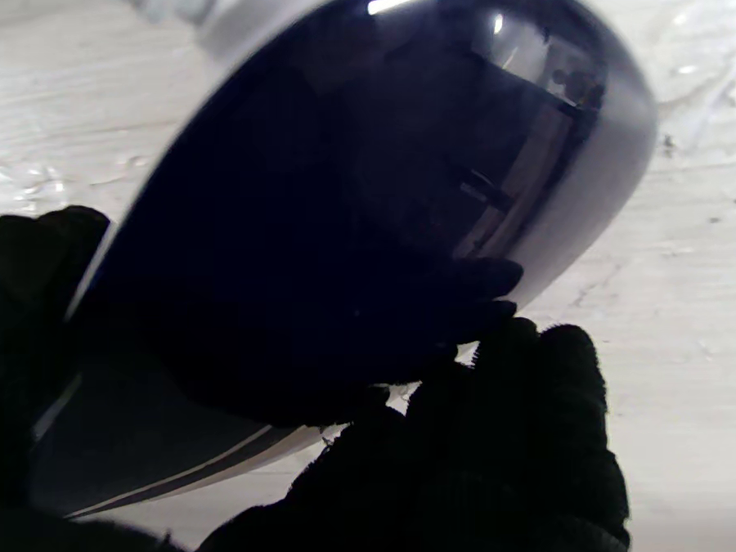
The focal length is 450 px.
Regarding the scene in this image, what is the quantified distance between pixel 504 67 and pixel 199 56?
7.3 cm

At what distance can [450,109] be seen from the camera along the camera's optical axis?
0.10 m

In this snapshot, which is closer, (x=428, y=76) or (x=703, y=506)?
(x=428, y=76)

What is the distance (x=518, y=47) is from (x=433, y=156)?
0.03 m

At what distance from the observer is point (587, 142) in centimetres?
11.5

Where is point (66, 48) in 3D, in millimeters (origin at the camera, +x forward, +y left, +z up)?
(106, 77, 58)

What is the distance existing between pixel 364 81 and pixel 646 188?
9.6cm

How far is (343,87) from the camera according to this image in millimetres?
93

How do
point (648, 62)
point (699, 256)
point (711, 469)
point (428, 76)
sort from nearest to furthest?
1. point (428, 76)
2. point (648, 62)
3. point (699, 256)
4. point (711, 469)

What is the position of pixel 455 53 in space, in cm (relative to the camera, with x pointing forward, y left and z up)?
(9.5, -1.7, 4.5)

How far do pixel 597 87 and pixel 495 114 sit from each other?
2.6cm

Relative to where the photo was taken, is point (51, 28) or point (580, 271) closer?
point (51, 28)

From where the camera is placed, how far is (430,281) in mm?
116

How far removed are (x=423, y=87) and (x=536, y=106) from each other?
1.09 inches

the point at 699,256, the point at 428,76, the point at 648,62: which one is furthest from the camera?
the point at 699,256

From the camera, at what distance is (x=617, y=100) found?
0.11 m

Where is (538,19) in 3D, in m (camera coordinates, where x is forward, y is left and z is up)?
(0.101, -0.036, 0.055)

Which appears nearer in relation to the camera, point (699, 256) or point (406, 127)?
point (406, 127)

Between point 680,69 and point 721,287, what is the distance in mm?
89

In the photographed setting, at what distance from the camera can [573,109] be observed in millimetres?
109

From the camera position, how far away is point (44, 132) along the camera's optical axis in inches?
4.76

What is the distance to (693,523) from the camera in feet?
1.09

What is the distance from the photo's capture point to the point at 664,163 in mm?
136
